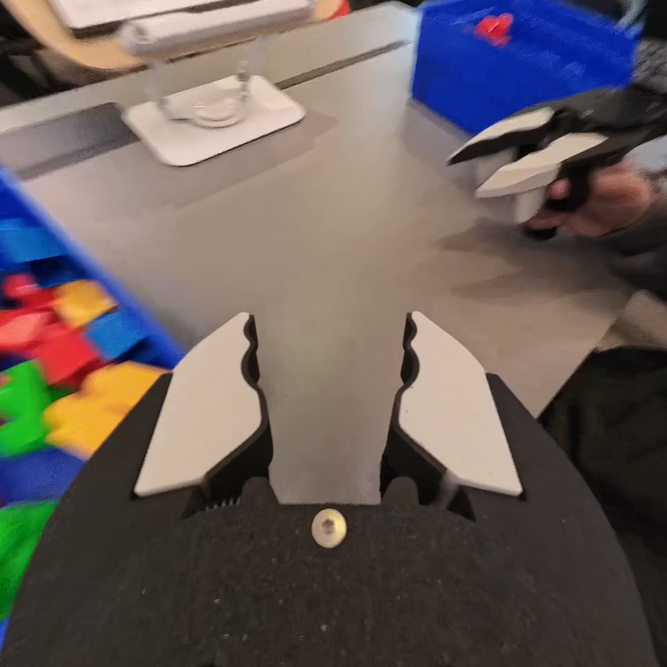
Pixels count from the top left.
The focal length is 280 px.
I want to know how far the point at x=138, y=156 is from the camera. Around 37.7cm
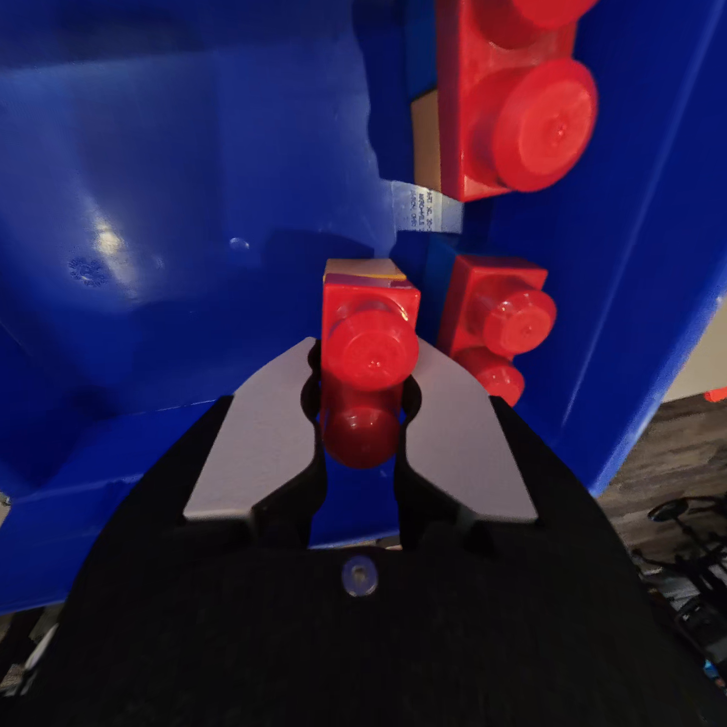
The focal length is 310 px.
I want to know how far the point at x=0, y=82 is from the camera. Around 11.1cm
